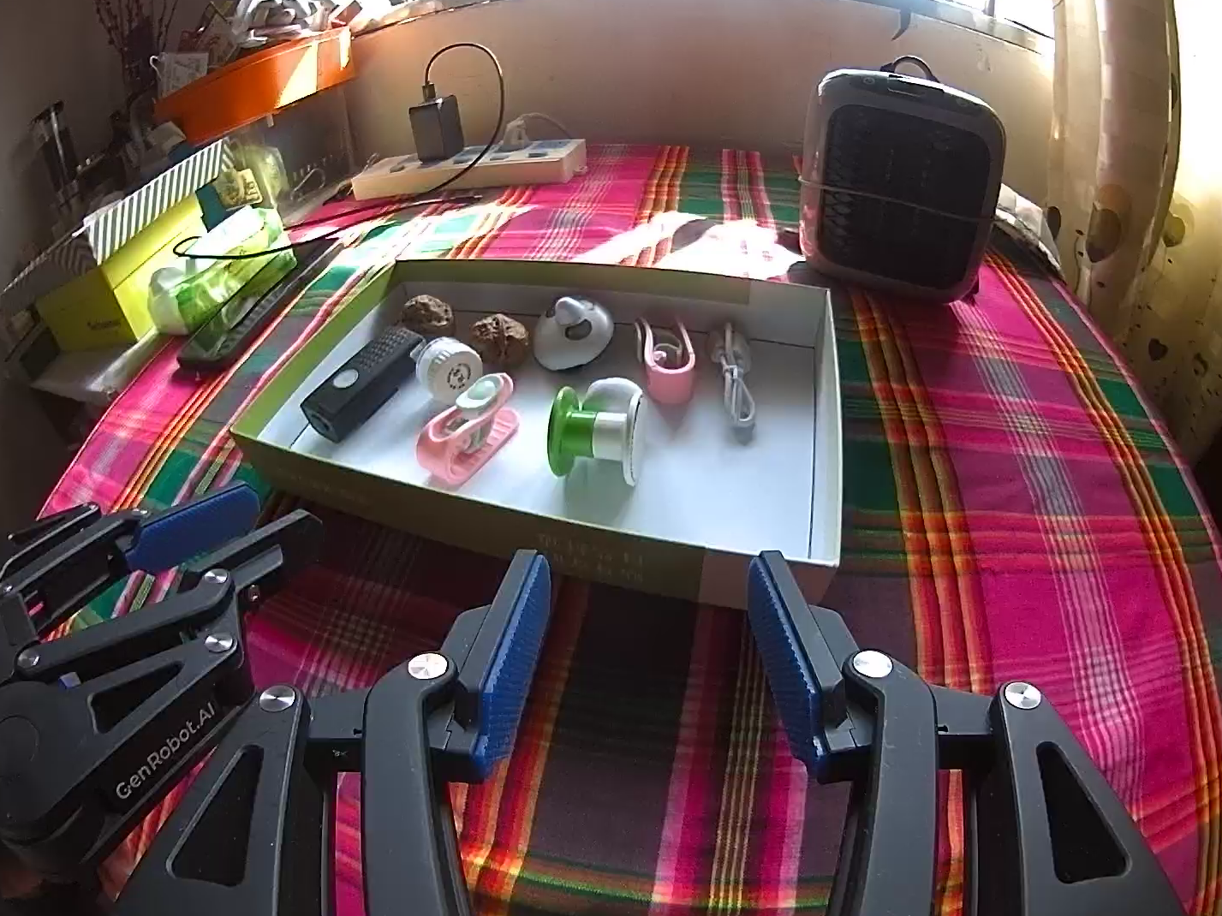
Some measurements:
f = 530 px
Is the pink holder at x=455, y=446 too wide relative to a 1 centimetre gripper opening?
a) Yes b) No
a) Yes
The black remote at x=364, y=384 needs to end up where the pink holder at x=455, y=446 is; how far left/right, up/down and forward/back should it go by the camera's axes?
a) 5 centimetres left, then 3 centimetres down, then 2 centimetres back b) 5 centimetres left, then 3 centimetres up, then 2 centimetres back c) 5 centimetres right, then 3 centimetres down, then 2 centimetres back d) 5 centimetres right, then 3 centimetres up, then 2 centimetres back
c) 5 centimetres right, then 3 centimetres down, then 2 centimetres back
